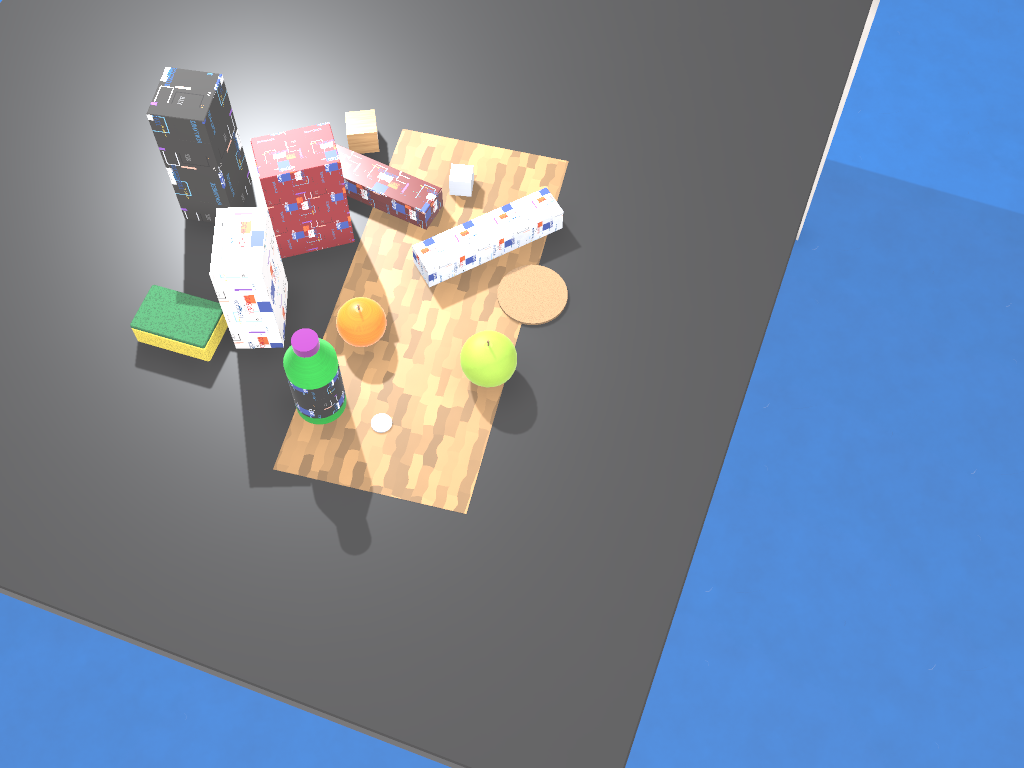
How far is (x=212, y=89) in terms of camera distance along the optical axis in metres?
1.459

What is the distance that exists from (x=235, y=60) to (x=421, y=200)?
39.1 centimetres

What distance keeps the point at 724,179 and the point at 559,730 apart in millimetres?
763

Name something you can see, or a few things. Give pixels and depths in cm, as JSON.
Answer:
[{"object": "cube", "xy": [461, 180], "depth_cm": 161.0}, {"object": "coaster", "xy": [532, 294], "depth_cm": 155.3}]

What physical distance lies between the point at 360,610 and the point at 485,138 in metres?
0.679

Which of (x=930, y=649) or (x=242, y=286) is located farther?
(x=930, y=649)

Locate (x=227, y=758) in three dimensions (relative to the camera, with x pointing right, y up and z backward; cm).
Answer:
(-43.0, -56.6, -187.8)

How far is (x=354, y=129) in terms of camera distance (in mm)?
1638

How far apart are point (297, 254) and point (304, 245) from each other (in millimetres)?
19

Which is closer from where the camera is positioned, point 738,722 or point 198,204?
point 198,204

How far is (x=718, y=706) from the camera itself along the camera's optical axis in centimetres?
192.0

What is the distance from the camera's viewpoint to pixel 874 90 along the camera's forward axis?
2548 mm

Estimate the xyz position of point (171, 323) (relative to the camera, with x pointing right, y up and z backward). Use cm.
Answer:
(-40.8, 7.3, -149.1)

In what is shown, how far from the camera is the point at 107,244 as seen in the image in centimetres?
159.3

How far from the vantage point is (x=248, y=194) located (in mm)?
1634

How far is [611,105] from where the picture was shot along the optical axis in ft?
5.621

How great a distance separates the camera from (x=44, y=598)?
53.46 inches

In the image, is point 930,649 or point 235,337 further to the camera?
point 930,649
